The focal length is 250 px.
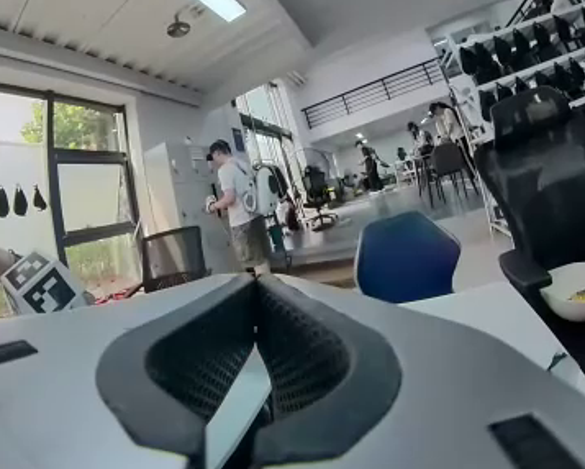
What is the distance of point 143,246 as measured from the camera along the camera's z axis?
171.2cm

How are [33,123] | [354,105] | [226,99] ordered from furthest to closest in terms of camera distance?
[354,105]
[226,99]
[33,123]

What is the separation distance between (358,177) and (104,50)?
458.2 centimetres

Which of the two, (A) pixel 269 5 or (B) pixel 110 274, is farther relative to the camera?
(B) pixel 110 274

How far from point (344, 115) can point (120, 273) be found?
4.385 m

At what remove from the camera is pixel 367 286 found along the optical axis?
107.0cm

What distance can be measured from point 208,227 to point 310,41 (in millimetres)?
2603

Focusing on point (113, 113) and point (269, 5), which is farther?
point (113, 113)

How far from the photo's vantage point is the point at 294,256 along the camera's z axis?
11.498 ft

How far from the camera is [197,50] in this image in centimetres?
216.9

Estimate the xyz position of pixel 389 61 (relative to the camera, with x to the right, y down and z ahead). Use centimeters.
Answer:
(192.3, -302.4, 373.0)

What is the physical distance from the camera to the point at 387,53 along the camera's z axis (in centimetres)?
368.0

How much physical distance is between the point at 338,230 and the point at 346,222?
1.276 feet

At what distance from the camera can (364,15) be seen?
221.3 cm

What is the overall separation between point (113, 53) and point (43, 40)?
766 millimetres

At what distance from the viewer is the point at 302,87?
14.316 feet

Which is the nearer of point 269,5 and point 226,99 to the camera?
point 269,5

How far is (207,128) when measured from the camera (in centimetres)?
347.0

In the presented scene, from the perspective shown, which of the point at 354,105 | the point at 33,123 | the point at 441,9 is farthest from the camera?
the point at 354,105

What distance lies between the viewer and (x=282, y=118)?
14.581 ft

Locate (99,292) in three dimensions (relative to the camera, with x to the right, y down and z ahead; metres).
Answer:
(-1.973, 0.747, 2.241)

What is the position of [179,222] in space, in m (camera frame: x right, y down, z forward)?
(-1.096, -0.079, 2.296)

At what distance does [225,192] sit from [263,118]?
273.5cm
